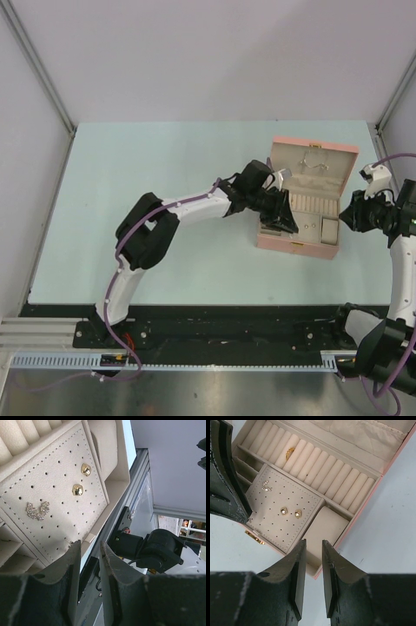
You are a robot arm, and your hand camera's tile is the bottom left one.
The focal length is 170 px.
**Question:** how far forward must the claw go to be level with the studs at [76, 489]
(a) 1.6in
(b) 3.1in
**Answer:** a

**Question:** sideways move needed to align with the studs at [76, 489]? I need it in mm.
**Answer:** Left by 11mm

